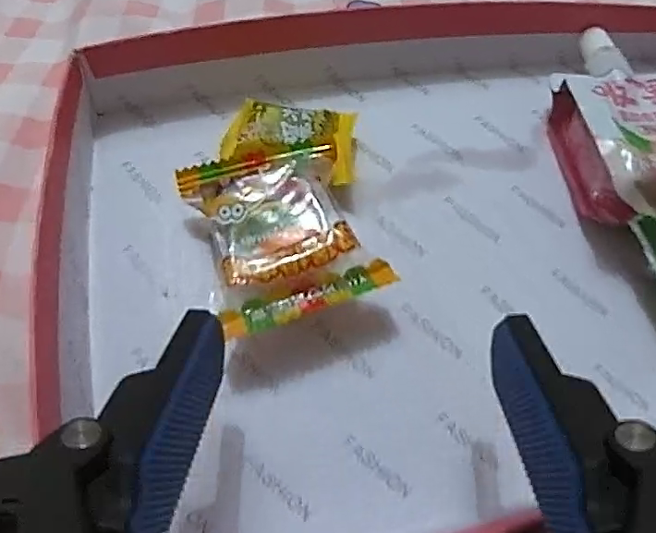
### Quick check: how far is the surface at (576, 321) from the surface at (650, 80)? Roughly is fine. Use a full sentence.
From the surface at (576, 321) to the surface at (650, 80) it is 103 mm.

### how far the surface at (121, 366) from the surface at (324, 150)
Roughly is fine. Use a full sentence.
The estimated distance from the surface at (324, 150) to the surface at (121, 366) is 90 mm.

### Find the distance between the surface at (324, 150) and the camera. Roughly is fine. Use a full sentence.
The distance from the camera to the surface at (324, 150) is 174 mm.

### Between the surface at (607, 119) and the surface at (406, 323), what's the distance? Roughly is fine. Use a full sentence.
Between the surface at (607, 119) and the surface at (406, 323), the distance is 98 mm.

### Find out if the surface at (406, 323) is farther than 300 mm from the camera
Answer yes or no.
No

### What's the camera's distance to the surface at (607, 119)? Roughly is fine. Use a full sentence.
The camera is separated from the surface at (607, 119) by 172 mm.

